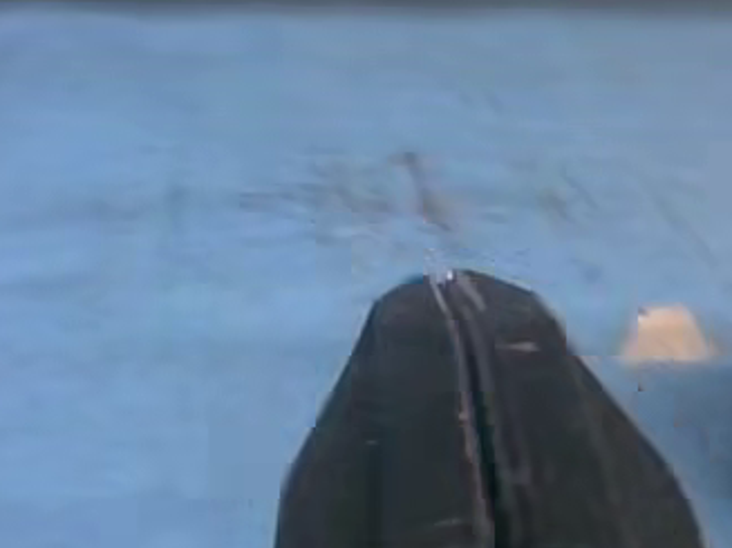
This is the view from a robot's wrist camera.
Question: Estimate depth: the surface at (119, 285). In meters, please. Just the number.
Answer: 0.256

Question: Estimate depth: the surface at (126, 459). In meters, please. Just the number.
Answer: 0.198

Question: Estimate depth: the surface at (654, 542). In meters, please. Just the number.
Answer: 0.064

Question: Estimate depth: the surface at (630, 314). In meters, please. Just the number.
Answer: 0.259

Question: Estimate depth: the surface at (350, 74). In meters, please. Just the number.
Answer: 0.410

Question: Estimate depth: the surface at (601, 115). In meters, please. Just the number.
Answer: 0.387

